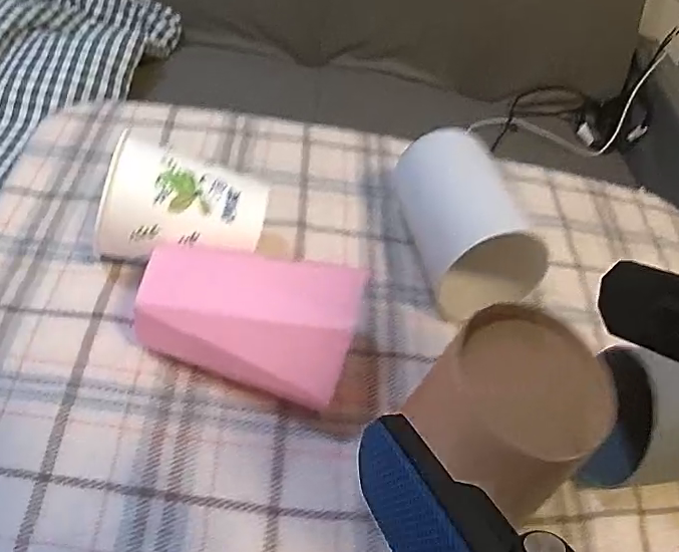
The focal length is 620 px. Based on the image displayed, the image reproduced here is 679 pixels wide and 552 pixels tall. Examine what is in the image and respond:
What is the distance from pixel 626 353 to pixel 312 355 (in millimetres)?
165

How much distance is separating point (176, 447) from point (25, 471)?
6.7 cm

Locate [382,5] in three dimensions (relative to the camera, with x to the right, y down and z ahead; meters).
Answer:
(0.091, -0.424, 0.929)

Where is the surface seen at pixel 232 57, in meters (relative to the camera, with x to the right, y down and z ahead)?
(-0.156, -0.343, 0.921)

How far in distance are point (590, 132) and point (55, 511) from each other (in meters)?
1.019

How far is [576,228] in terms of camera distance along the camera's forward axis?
46.0cm

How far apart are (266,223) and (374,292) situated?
0.079 m

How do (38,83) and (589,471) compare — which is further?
(38,83)

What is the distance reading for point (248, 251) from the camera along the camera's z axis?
303 mm

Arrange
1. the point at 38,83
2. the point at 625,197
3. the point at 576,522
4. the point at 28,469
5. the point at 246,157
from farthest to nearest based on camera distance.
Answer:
the point at 38,83 > the point at 625,197 > the point at 246,157 > the point at 576,522 > the point at 28,469

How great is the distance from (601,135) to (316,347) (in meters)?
0.936

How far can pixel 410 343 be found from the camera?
33.8 cm

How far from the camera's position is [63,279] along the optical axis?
0.303 meters

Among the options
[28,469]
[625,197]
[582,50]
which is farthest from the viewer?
[582,50]

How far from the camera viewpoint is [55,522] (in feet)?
0.713

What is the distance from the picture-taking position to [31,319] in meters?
0.280

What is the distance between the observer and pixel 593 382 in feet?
0.760

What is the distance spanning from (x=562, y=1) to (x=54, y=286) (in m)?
0.956

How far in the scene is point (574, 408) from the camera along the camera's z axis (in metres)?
0.222

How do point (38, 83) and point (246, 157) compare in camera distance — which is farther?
point (38, 83)

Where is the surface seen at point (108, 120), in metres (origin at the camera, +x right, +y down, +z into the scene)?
(-0.162, -0.112, 0.410)

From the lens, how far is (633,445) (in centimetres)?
29.4

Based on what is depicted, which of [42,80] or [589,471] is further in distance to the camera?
[42,80]
